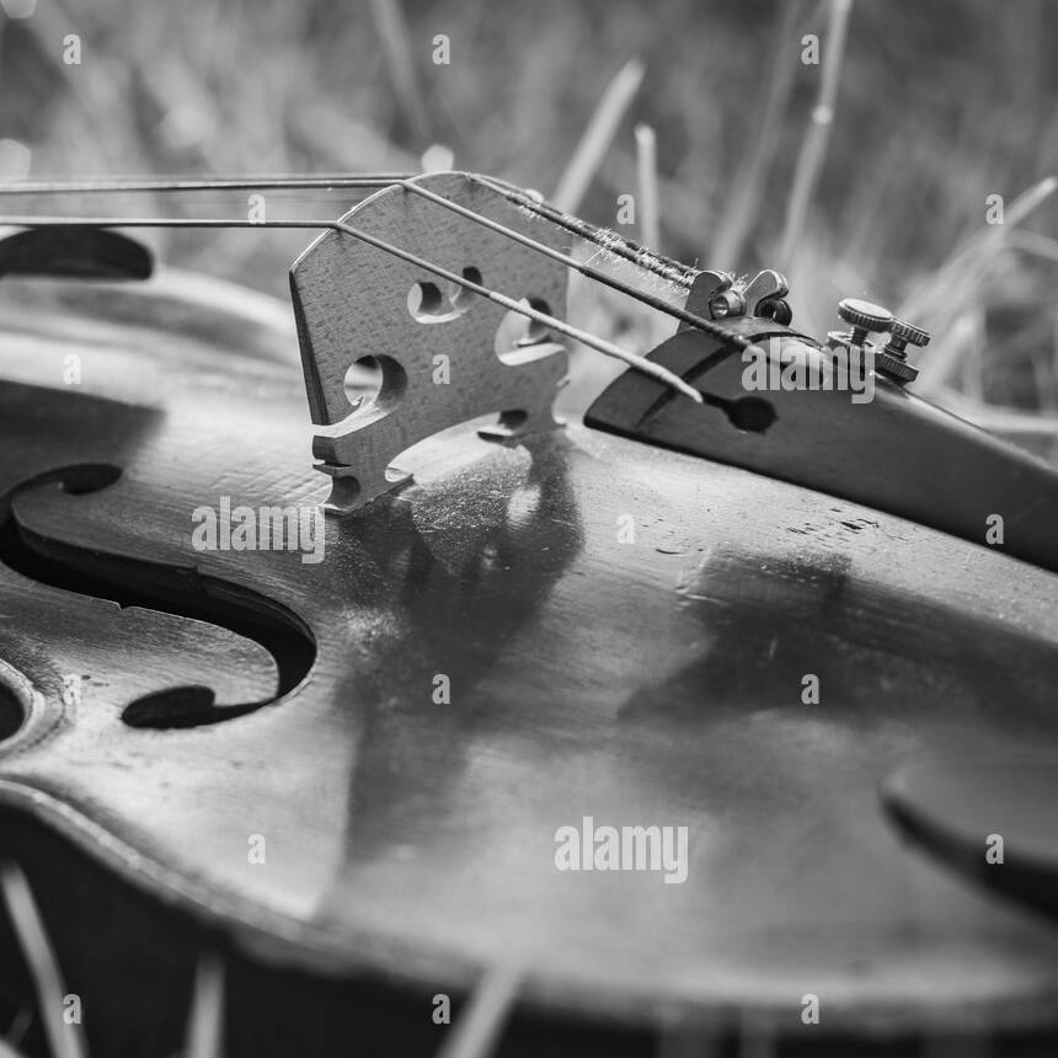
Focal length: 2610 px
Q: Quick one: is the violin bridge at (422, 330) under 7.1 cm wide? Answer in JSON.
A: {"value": true}
